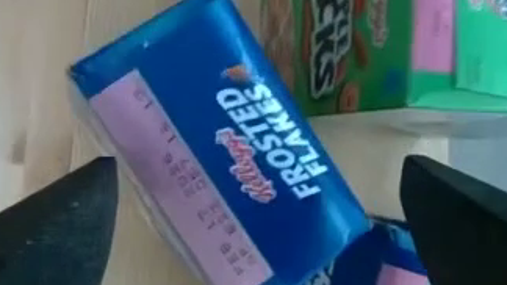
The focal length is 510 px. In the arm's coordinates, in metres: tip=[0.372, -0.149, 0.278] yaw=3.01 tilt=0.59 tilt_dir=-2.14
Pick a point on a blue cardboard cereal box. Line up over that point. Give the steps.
Blue cardboard cereal box: at (252, 207)
Spot straight below the gripper: (267, 182)
Error right in the picture ≈ -0.003 m
Error up in the picture ≈ -0.005 m
Picture right, in the arm's axes = (cos(yaw), sin(yaw)) = (cos(3.01), sin(3.01)) = (-0.991, 0.131)
Picture up, in the arm's axes = (-sin(yaw), cos(yaw)) = (-0.131, -0.991)
Move = error right × picture right + error up × picture up = -0.003 × (-0.991, 0.131) + (-0.005) × (-0.131, -0.991) = (0.004, 0.005) m
New position = tip + move = (0.372, -0.149) + (0.004, 0.005) = (0.376, -0.144) m
Distance to move = √(0.004² + 0.005²) = 0.006 m
Lined up already (within 0.02 m)? 0.006 < 0.02, so yes
